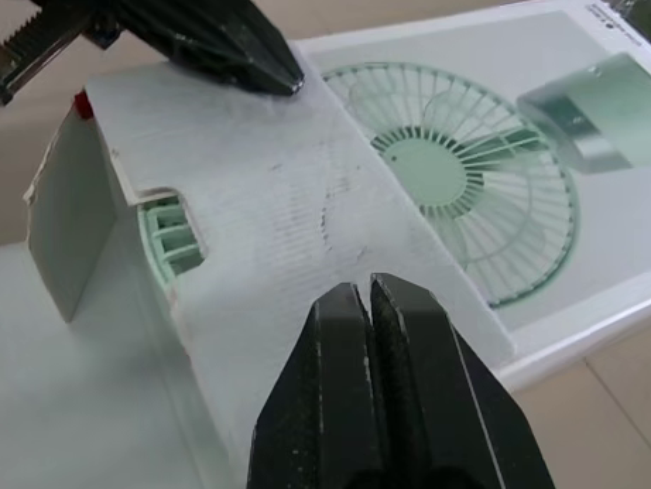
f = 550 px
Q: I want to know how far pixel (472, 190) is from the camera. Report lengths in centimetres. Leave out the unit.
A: 19.2
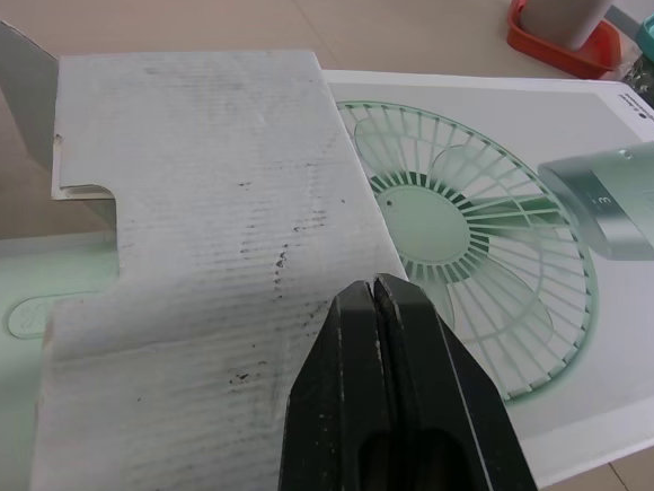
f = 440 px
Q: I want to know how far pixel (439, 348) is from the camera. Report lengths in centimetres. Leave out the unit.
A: 7.0
